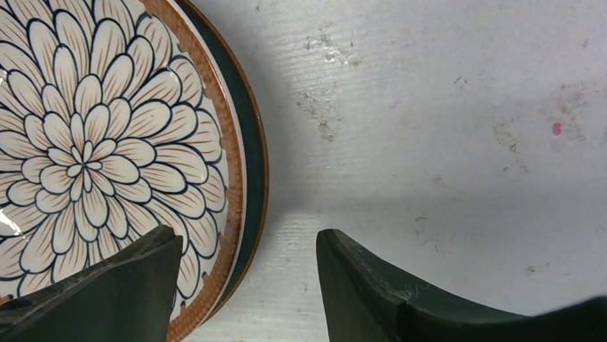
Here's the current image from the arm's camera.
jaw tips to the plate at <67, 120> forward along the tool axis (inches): 3.1
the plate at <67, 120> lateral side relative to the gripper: left
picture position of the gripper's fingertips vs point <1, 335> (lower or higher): higher
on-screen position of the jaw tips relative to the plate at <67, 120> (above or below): below
